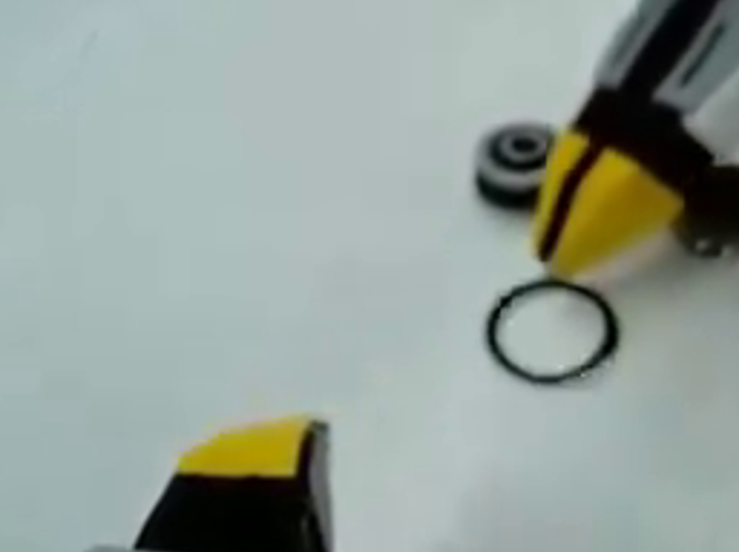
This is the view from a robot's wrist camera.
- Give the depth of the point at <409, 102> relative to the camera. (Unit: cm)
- 31.7 centimeters
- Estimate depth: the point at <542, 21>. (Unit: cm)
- 34.9 centimeters
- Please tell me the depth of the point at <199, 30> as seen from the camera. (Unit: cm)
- 44.8 centimeters
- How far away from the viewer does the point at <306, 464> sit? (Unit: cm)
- 10.4 centimeters
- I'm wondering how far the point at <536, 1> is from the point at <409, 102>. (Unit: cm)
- 13.5 centimeters
